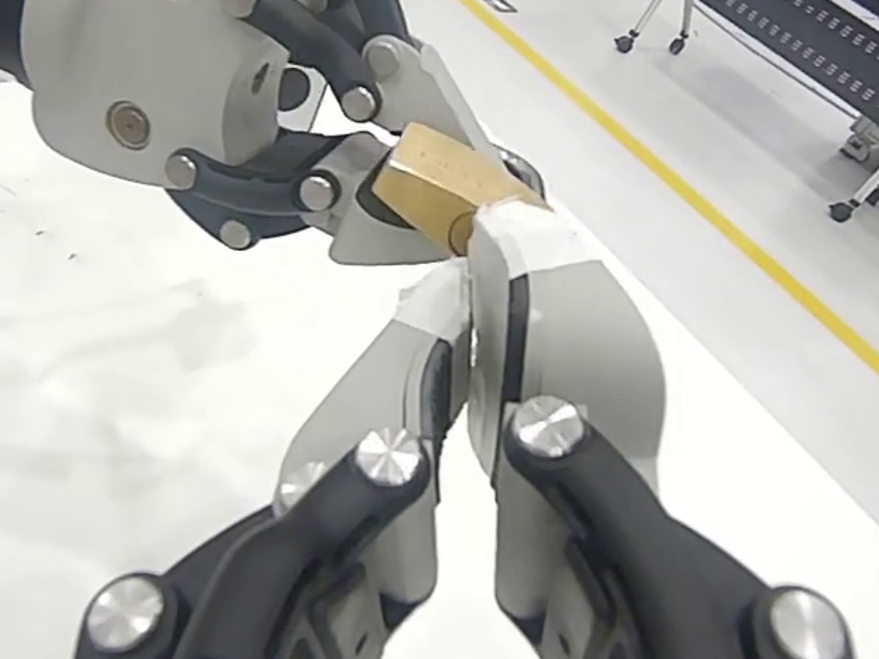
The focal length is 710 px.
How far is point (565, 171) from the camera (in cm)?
195.7
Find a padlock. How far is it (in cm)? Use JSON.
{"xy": [434, 179], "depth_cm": 15.1}
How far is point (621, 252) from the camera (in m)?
1.77
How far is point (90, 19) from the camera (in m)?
0.15
